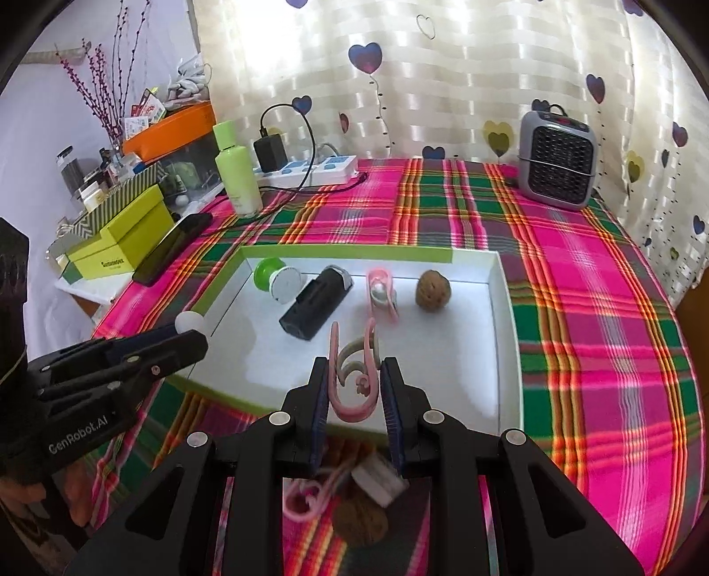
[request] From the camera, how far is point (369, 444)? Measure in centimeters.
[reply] 14.0
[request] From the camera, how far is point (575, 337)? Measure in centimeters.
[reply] 16.2
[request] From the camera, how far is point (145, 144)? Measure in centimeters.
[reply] 40.1
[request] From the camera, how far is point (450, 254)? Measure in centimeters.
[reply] 20.4
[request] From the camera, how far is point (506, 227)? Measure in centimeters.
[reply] 26.7
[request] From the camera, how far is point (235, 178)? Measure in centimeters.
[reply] 33.4
